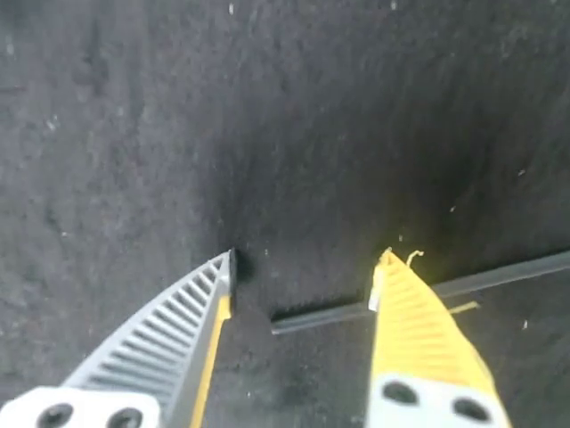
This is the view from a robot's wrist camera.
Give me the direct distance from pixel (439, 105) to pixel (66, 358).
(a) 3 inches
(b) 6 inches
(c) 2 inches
(b) 6 inches
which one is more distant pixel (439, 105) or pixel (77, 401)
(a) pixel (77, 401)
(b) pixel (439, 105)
(b) pixel (439, 105)
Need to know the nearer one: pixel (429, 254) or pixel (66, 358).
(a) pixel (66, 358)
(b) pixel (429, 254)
(b) pixel (429, 254)
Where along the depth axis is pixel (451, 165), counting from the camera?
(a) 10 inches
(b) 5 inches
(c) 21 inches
(b) 5 inches
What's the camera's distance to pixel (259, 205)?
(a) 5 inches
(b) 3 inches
(a) 5 inches
